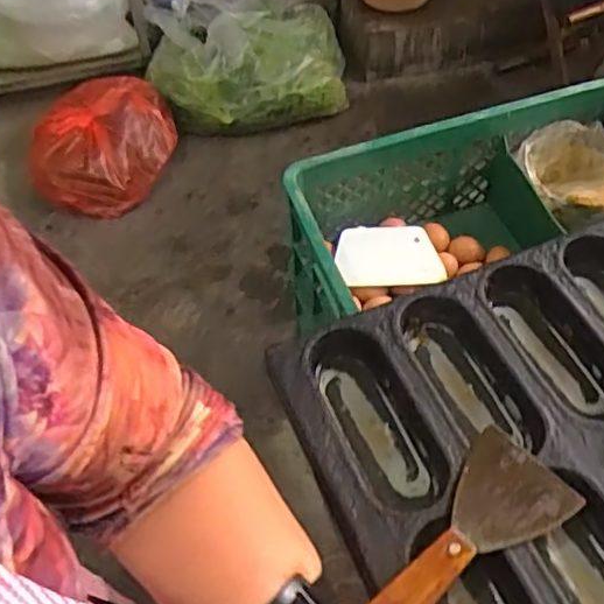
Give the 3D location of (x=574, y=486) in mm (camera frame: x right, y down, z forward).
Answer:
(224, 152, 575)

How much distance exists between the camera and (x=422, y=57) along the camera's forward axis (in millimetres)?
2050

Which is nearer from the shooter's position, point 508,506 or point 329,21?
point 508,506

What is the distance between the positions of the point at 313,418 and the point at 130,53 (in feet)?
5.07

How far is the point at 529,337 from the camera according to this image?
2.277ft

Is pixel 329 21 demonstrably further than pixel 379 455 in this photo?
Yes

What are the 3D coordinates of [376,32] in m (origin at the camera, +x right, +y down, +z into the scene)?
(0.217, -0.790, 2.010)

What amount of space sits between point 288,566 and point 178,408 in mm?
103

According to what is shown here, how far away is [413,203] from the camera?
99.3 centimetres

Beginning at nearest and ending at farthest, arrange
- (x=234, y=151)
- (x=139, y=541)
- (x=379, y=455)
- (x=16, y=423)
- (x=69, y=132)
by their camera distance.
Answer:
(x=16, y=423) < (x=139, y=541) < (x=379, y=455) < (x=69, y=132) < (x=234, y=151)

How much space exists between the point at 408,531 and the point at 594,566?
0.518 feet

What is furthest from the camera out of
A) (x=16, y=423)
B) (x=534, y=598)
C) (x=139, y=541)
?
(x=534, y=598)

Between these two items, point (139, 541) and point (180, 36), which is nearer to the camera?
point (139, 541)

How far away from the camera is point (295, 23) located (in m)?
1.81

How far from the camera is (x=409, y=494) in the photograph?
609mm

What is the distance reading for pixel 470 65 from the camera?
2.05 m

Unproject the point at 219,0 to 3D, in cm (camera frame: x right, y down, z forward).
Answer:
(-21.0, -77.0, 177.0)

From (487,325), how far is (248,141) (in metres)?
1.34

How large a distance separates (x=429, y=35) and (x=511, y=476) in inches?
68.10

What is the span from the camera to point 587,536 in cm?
57.1

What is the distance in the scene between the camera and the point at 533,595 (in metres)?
0.52

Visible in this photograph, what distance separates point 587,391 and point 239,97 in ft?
4.27

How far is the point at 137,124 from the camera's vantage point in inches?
67.29
